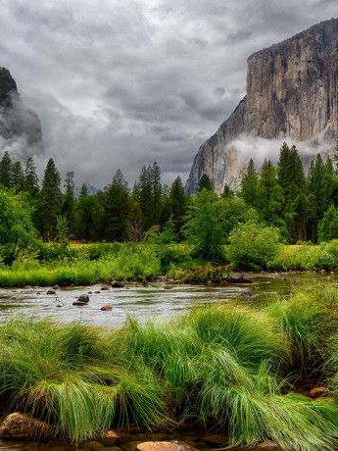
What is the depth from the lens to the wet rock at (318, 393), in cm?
517.2
